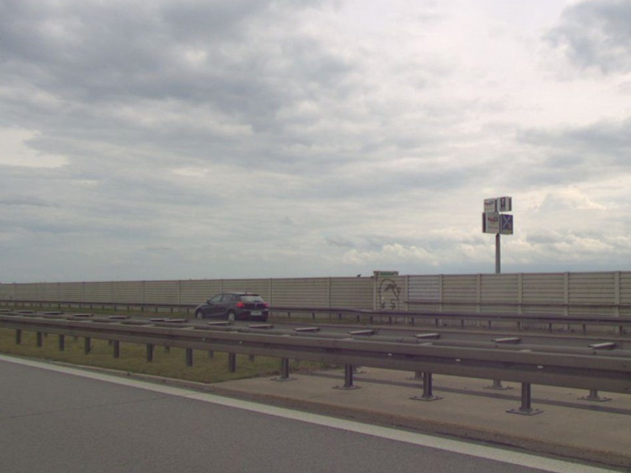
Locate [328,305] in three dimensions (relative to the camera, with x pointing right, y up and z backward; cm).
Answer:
(77, -343, -3434)

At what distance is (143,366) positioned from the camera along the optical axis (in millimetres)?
12103

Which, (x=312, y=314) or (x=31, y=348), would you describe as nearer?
(x=31, y=348)

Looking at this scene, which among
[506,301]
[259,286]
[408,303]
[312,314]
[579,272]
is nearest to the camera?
[579,272]

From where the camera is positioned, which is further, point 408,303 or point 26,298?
point 26,298

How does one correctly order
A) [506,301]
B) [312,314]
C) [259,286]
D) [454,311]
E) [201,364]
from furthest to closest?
[259,286], [312,314], [454,311], [506,301], [201,364]

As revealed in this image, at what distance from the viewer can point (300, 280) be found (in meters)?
36.1

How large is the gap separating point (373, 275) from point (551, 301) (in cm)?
947

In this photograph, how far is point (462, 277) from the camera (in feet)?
89.0

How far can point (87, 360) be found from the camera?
529 inches

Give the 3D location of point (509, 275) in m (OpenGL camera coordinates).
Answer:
(7.61, -1.47, -25.36)

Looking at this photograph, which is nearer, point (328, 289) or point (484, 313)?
point (484, 313)

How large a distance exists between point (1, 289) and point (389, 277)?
52290 millimetres

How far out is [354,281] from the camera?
33.5 m

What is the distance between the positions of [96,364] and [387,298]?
18989 mm

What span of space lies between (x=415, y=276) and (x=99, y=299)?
109 feet

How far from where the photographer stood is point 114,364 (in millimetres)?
12712

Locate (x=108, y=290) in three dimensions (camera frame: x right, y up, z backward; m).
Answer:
(-15.47, -4.08, -53.84)

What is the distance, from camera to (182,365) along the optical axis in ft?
39.3

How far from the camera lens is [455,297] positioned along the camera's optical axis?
27336 millimetres

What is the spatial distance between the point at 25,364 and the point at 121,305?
39580mm

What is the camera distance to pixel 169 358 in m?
13.7

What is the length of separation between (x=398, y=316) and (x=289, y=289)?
9.94 metres
